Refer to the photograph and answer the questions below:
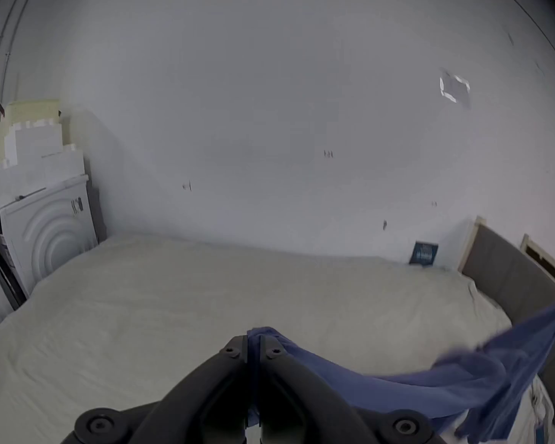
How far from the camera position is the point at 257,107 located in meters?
0.859

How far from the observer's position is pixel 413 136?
2.808ft

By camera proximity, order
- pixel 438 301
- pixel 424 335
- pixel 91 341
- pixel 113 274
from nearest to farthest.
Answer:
pixel 91 341 < pixel 424 335 < pixel 113 274 < pixel 438 301

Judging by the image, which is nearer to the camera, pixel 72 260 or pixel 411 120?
pixel 72 260

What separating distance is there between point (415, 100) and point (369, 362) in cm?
108.2

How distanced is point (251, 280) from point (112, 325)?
499 mm

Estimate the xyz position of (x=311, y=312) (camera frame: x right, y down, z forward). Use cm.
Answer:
(11.1, 28.1, 63.2)

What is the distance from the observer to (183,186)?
985 mm

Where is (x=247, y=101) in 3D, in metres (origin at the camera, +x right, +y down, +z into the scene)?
(-0.116, -0.533, 0.850)

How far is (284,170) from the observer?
946 mm

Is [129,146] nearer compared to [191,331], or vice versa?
[191,331]

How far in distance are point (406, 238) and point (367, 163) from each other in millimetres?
453

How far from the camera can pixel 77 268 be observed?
618 mm

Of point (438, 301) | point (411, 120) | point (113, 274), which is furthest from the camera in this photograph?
point (411, 120)

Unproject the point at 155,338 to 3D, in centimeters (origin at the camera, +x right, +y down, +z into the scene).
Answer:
(-31.7, 30.1, 44.5)

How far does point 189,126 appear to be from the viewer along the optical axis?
2.922ft

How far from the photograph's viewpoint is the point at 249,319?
0.573 metres

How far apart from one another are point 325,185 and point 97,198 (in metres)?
1.307

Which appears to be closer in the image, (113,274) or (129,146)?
(113,274)

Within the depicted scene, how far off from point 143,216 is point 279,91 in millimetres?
941

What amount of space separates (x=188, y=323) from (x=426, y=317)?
0.811 meters

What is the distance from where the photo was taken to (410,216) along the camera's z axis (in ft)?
3.227

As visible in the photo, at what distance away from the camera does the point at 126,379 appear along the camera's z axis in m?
0.312
